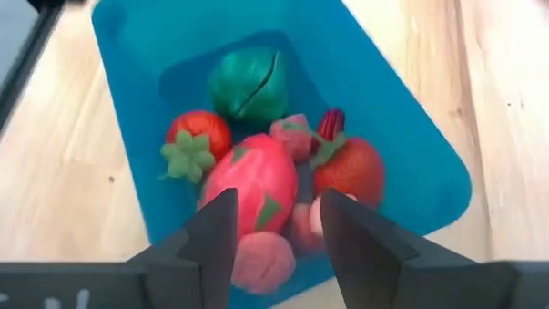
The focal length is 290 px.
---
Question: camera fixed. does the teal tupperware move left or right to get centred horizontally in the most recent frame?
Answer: Right

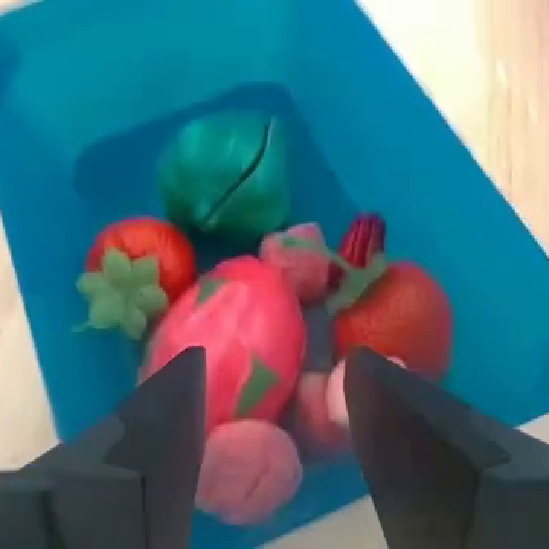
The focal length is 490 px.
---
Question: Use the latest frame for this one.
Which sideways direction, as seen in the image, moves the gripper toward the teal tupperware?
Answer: Left

